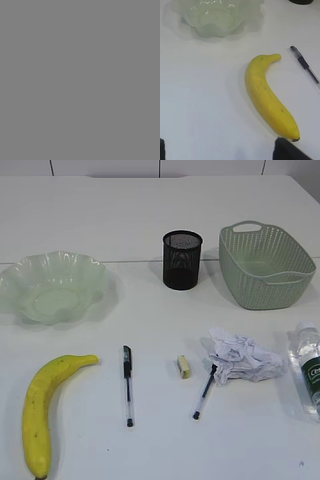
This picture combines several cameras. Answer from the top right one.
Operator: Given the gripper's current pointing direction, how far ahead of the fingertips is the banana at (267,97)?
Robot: About 0.246 metres along the axis.
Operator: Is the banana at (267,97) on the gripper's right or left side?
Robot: I'm going with right.
